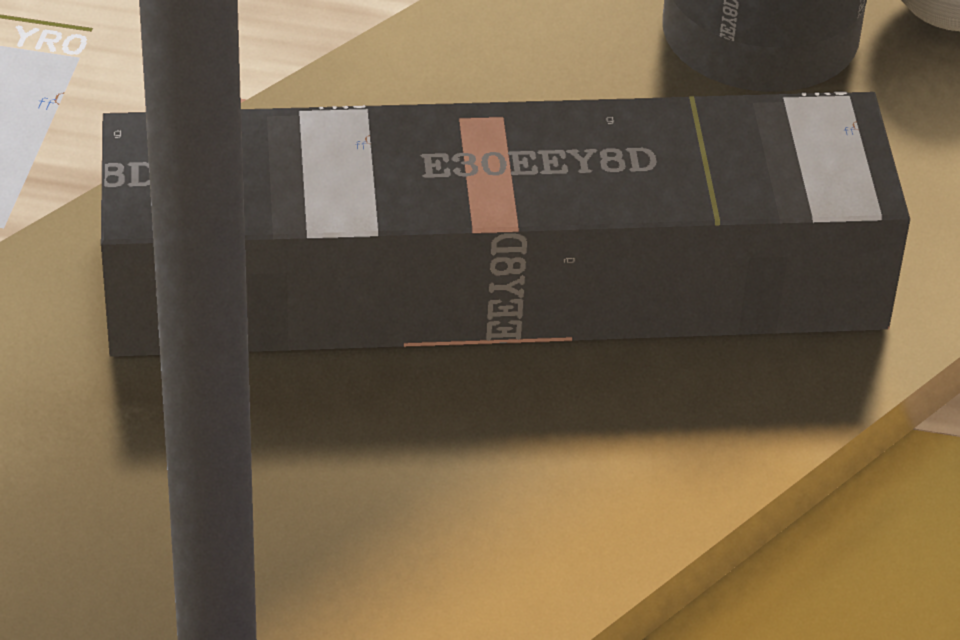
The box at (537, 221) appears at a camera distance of sixty-six centimetres.
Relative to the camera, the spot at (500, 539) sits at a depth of sixty-four centimetres.
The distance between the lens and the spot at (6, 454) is sixty-five centimetres.
